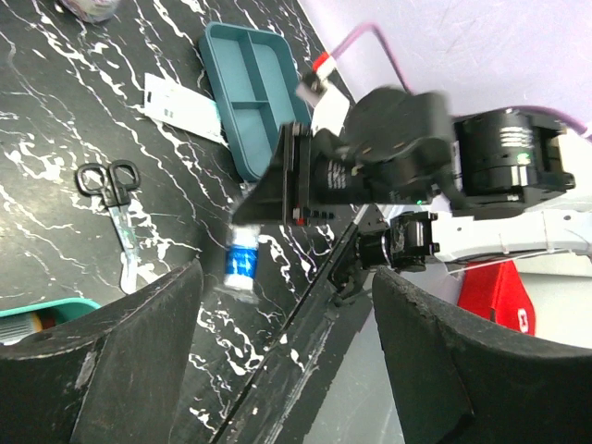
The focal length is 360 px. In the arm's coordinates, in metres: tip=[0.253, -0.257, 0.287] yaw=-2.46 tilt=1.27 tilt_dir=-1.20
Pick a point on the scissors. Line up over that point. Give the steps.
Scissors: pixel (114, 190)
Going straight down, the gripper lands at: (86, 299)
Offset right in the image ≈ 0.008 m
Offset up in the image ≈ 0.110 m
Image right, in the arm's axes = (cos(yaw), sin(yaw)) = (cos(-2.46), sin(-2.46)) = (-0.777, -0.630)
Image up, in the arm's axes = (-sin(yaw), cos(yaw)) = (0.630, -0.777)
Move = offset right * image right + offset up * image up = 0.008 * (-0.777, -0.630) + 0.110 * (0.630, -0.777) = (0.063, -0.091) m
Target = tip + move = (0.253, -0.257) + (0.063, -0.091) = (0.316, -0.348) m
Length of the move = sqrt(0.063^2 + (-0.091)^2) = 0.111 m
Lined up before the move (within 0.02 m)? 0.111 >= 0.02, so no
